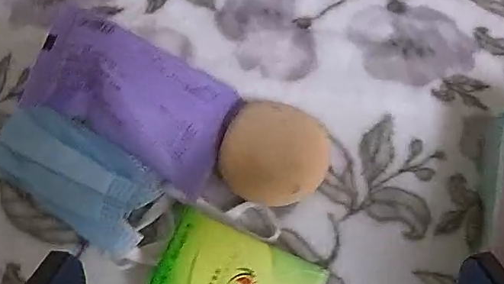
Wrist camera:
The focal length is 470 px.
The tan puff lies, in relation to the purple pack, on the right side of it in the image.
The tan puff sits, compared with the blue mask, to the right in the photo.
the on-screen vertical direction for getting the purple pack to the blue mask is down
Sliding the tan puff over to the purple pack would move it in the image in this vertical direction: up.
